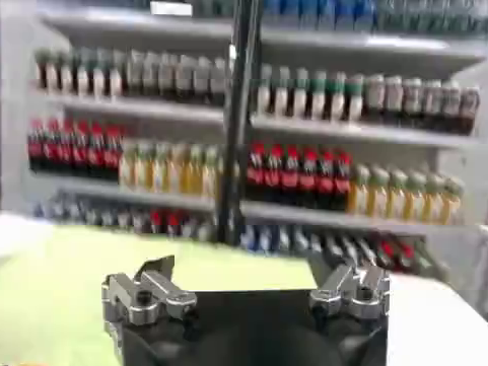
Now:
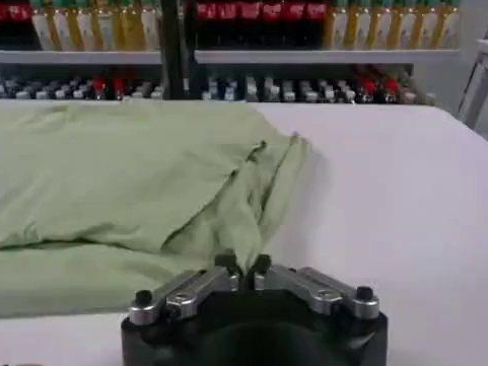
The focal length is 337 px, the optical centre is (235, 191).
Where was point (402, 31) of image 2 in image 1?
[414, 210]
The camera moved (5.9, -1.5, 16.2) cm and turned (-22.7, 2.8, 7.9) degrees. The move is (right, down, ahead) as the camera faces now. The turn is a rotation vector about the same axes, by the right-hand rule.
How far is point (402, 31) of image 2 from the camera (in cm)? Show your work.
Same point in image 1: (414, 210)
Lens distortion: small
With the camera's turn undone = (414, 210) rotated by (22.7, -2.8, -7.9) degrees = (397, 48)
Parallax in y = 48 - 31 = 17 px
Pixels from centre = 48 - 191 = -143 px
Depth = (focal length * move down - pixels from centre * move ahead) / parallax = (337 * (-1.5) - (-143) * 16.2) / 17 = (-505.5 - (-2316.6)) / 17 = 1811.1 / 17 = 106.5 cm
